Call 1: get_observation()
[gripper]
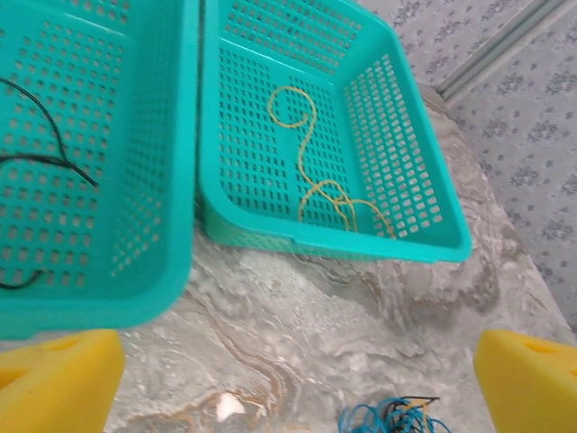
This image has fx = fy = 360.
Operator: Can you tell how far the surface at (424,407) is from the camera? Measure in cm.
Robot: around 34.7 centimeters
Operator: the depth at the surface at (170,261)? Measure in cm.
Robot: around 18.0 centimeters
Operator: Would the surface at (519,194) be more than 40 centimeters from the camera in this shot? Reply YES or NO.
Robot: YES
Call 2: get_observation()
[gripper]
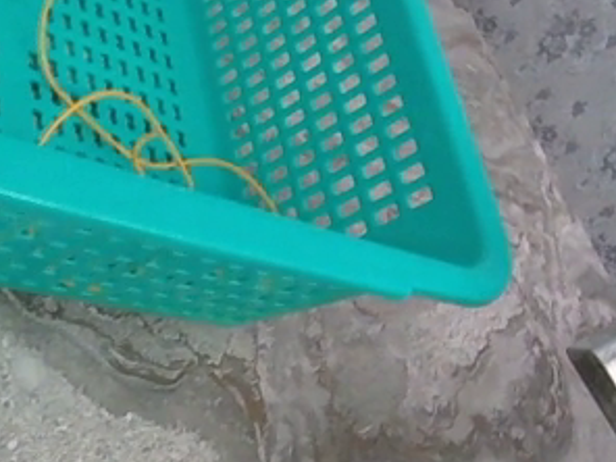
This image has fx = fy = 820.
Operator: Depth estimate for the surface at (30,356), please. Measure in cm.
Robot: around 26.1 centimeters
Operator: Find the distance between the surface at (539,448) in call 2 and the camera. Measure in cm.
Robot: around 45.0 centimeters
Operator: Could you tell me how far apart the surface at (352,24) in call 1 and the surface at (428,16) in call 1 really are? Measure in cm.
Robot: around 20.1 centimeters
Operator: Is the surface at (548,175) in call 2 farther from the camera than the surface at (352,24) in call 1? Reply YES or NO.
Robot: YES
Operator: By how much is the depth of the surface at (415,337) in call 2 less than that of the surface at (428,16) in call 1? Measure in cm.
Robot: 15.9 centimeters
